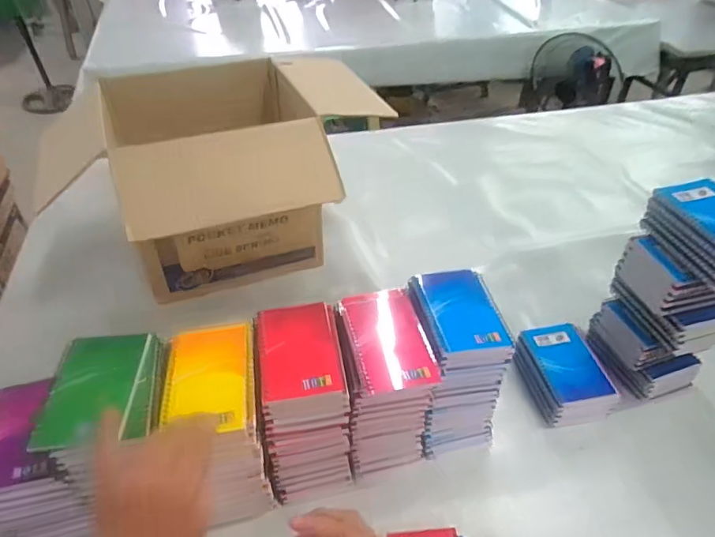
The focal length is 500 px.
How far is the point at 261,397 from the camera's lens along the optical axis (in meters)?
0.510

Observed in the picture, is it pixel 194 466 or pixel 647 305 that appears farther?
pixel 647 305

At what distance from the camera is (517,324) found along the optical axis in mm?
844

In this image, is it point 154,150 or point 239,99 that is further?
point 239,99

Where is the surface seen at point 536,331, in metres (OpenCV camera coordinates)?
(0.272, 0.095, 0.759)

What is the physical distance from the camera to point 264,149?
2.494 ft

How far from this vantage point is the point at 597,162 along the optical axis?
1335mm

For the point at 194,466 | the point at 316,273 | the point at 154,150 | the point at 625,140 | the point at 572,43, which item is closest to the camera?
the point at 194,466

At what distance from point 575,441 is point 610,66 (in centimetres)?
212.9

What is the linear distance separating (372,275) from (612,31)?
205.0 cm

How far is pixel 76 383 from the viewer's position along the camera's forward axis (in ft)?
1.712

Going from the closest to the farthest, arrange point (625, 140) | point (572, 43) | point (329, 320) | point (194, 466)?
point (194, 466) → point (329, 320) → point (625, 140) → point (572, 43)

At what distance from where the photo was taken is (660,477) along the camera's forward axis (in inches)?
25.66

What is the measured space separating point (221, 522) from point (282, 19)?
2377mm

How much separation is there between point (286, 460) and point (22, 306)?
60.6 cm

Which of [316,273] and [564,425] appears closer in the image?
[564,425]

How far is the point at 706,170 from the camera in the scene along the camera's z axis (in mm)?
1197

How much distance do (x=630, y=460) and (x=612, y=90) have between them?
232.0 cm

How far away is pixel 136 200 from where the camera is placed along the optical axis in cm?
67.2

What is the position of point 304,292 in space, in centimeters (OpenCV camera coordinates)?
(-10.2, 4.6, 95.5)

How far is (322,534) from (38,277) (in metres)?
0.806

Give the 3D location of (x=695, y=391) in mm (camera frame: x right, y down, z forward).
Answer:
(504, 183, 745)

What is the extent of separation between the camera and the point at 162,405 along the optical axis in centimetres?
49.1
